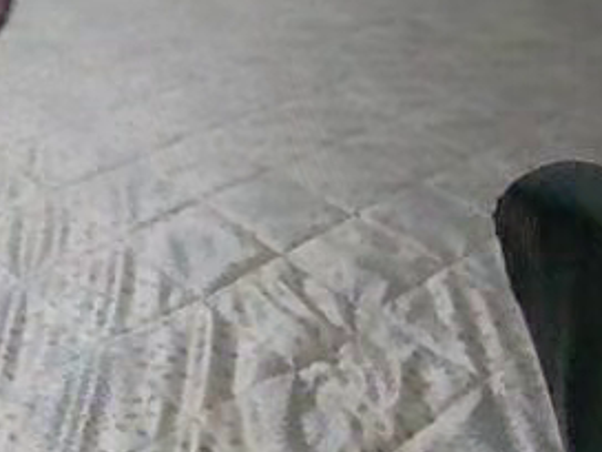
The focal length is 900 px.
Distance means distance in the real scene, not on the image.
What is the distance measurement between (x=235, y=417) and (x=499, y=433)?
175 millimetres

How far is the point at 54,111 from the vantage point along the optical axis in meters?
0.910

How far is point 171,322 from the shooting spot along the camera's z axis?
678mm

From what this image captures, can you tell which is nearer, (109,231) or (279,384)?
(279,384)

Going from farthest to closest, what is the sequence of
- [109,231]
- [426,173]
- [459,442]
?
[426,173] > [109,231] > [459,442]

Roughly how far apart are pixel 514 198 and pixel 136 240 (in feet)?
2.170

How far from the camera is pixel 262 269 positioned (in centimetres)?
74.6

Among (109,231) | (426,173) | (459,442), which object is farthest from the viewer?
(426,173)

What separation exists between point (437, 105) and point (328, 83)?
4.79 inches

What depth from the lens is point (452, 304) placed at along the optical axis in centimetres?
74.6

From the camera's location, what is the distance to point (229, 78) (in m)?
1.020

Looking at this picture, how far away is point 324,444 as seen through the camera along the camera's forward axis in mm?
609

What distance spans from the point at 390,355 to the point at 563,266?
0.596 meters

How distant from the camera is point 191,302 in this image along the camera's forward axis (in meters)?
0.700

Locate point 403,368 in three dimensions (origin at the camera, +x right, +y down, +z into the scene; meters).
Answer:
(0.070, 0.100, 0.676)

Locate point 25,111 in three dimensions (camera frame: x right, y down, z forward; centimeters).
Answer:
(-28.7, -11.8, 90.2)

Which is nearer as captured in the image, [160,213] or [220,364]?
[220,364]

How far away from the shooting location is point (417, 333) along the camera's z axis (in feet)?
2.328

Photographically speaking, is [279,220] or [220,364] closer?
[220,364]

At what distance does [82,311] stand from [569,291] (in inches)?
23.92

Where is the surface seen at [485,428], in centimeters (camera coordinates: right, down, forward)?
(11.9, 13.3, 64.3)

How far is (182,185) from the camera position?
2.720 ft

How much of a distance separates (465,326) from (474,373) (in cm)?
4.9
